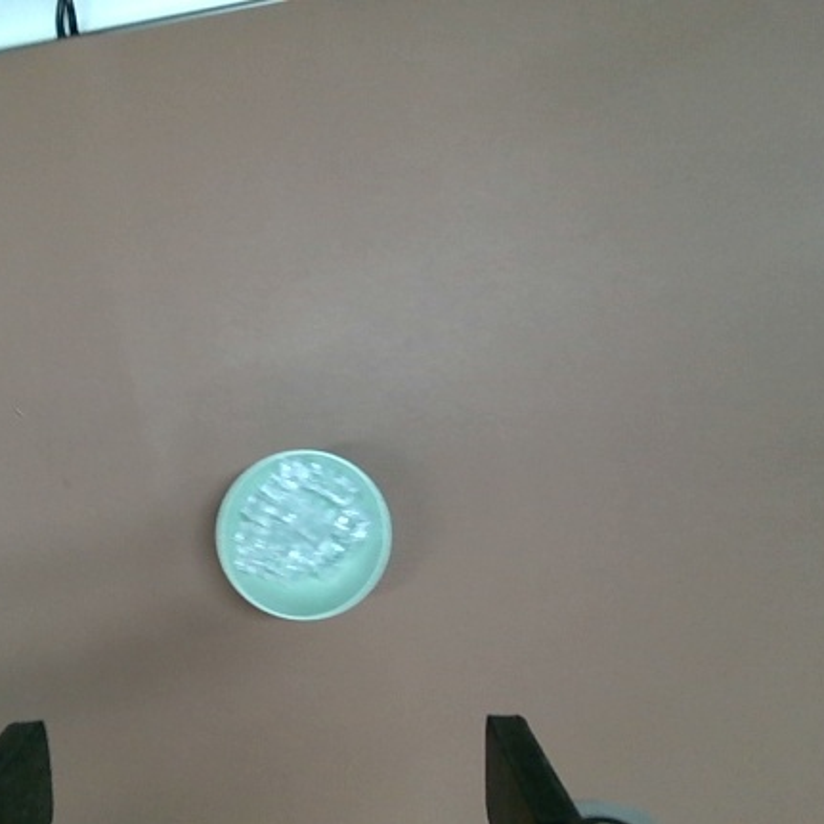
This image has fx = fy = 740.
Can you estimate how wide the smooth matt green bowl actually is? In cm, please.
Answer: roughly 13.6 cm
